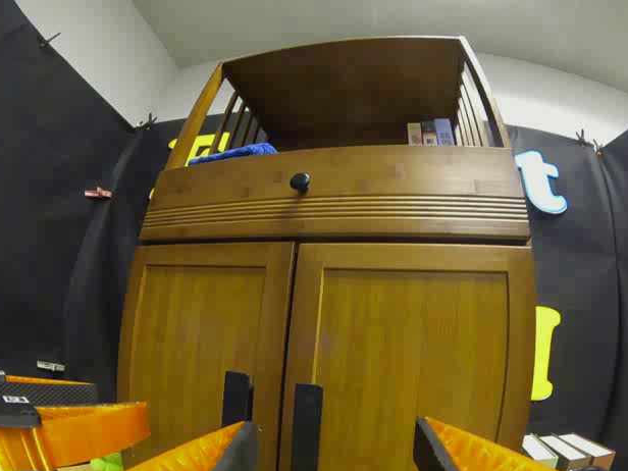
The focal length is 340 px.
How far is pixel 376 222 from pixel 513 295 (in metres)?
0.185

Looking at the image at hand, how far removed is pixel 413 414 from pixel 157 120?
1.645m

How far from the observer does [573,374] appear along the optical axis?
0.664 m

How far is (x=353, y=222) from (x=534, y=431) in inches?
36.53

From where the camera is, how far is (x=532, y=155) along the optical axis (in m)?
0.965

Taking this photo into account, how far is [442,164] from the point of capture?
15.75 inches

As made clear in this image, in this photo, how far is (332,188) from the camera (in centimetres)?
42.6

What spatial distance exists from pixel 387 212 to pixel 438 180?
0.084 meters

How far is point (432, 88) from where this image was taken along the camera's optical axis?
73.3cm

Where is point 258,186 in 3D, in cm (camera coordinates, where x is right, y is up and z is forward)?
(-8.0, 8.2, 46.2)

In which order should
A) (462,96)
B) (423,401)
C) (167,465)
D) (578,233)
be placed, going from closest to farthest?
(167,465)
(423,401)
(462,96)
(578,233)

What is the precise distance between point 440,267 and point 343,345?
0.477ft

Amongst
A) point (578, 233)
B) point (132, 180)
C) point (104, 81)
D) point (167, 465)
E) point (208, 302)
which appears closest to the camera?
point (167, 465)

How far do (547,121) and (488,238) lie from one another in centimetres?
133.7

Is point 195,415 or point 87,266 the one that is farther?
point 87,266

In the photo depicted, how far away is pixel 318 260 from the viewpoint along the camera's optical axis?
383mm

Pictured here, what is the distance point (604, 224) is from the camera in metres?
0.807

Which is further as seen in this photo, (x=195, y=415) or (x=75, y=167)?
(x=75, y=167)

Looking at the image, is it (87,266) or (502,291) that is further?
(87,266)

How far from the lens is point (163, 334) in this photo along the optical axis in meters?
0.400

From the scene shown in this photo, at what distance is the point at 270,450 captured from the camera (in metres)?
0.306

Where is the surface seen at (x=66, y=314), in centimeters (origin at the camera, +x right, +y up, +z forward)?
(-79.3, -24.6, 79.0)

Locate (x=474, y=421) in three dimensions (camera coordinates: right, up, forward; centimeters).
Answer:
(16.7, -21.5, 25.7)
